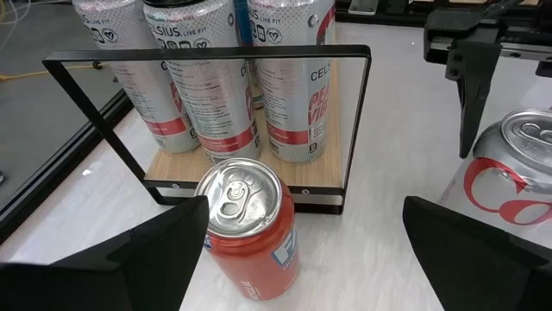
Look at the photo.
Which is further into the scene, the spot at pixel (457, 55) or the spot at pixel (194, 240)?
The spot at pixel (457, 55)
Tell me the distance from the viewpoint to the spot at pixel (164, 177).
27.6 cm
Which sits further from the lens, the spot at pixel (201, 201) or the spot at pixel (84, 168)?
The spot at pixel (84, 168)
